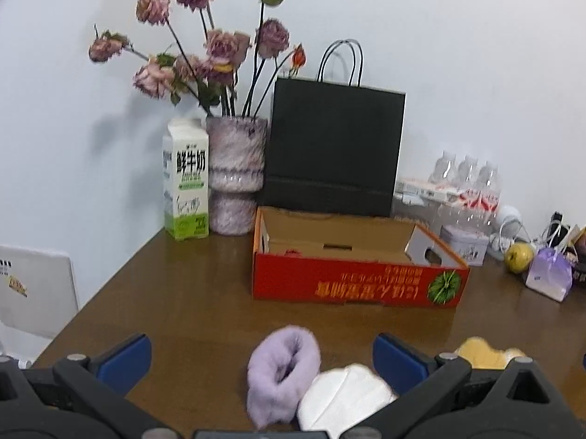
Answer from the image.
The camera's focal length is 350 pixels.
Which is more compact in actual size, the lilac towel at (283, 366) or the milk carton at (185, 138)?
The lilac towel
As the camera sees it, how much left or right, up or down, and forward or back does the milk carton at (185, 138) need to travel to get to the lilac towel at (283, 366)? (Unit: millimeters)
Right by 160 millimeters, down by 305 millimeters, back by 322 millimeters
